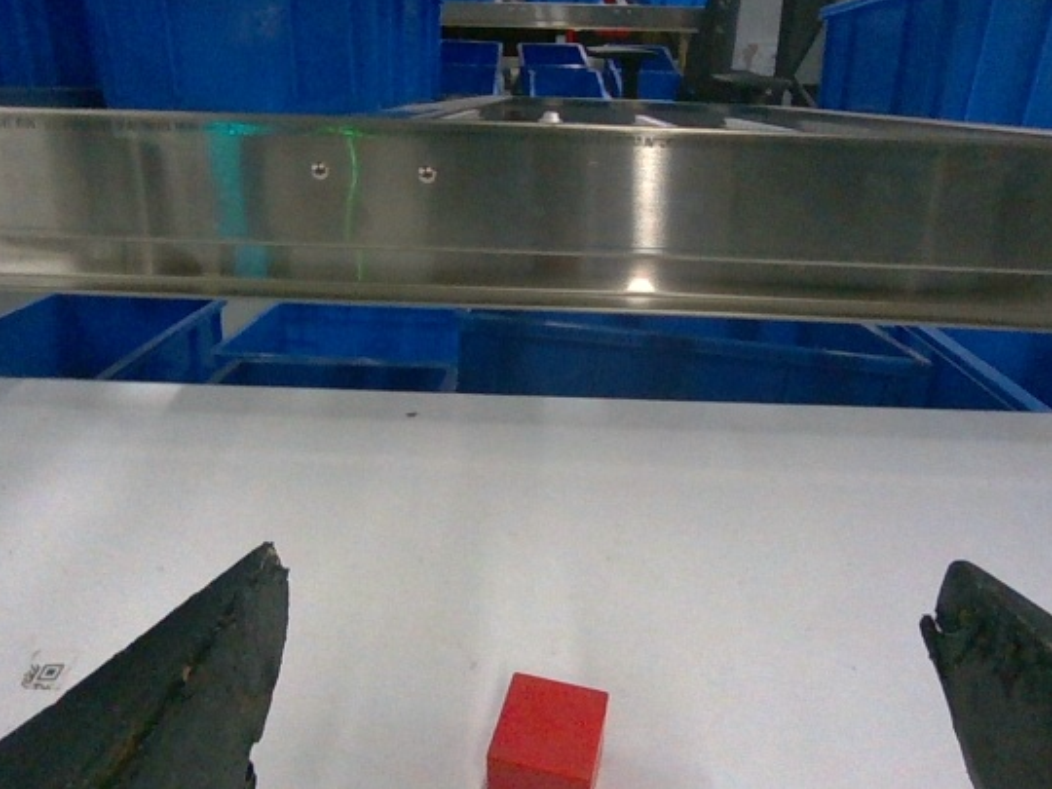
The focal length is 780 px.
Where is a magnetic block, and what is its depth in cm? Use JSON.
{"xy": [548, 754], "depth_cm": 24.8}
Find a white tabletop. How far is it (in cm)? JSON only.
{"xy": [719, 505], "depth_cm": 42.3}
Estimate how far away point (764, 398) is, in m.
0.792
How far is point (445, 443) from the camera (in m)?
0.463
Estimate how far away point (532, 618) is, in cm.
34.8
